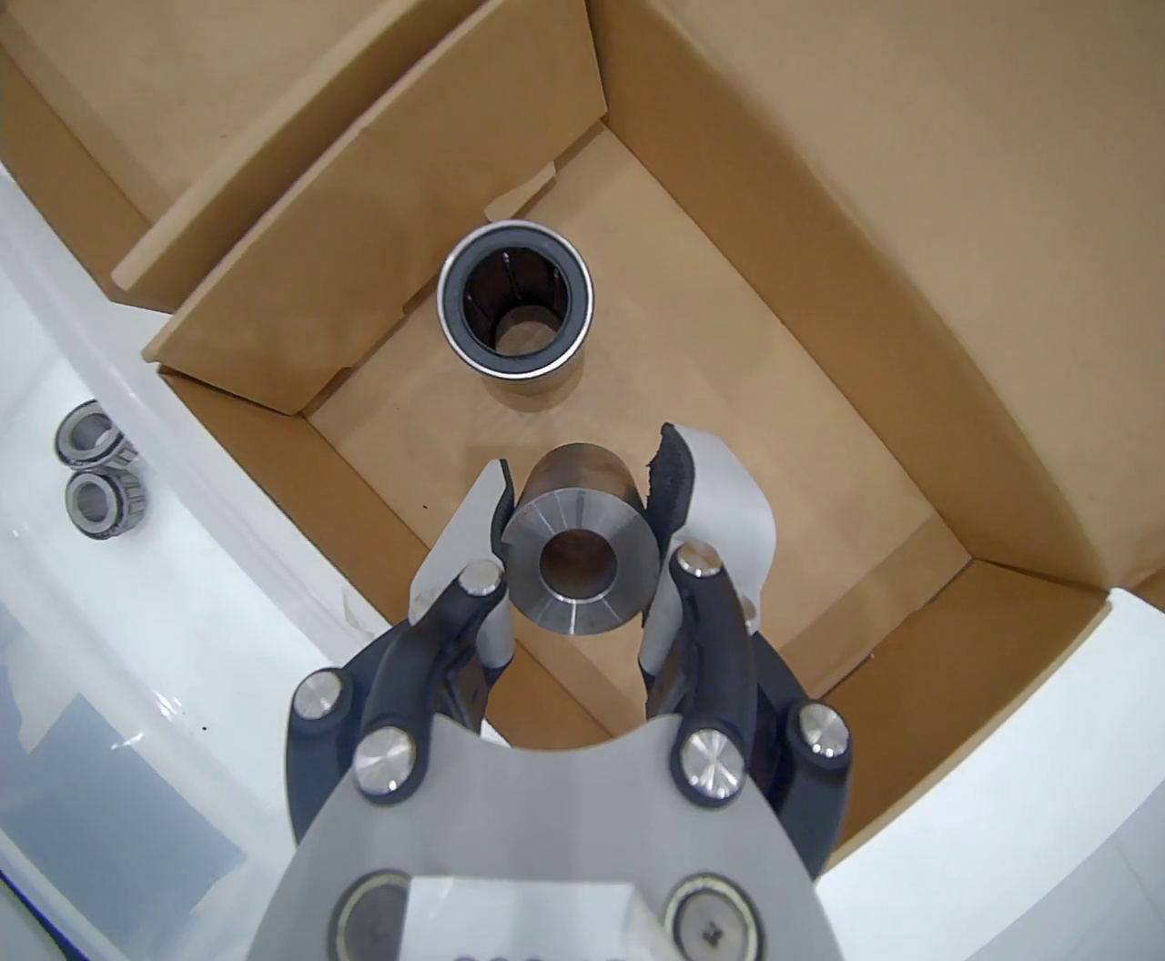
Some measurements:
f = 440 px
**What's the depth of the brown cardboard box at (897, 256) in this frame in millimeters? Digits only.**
130

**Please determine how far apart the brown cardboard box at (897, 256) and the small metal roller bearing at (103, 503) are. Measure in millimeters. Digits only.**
367

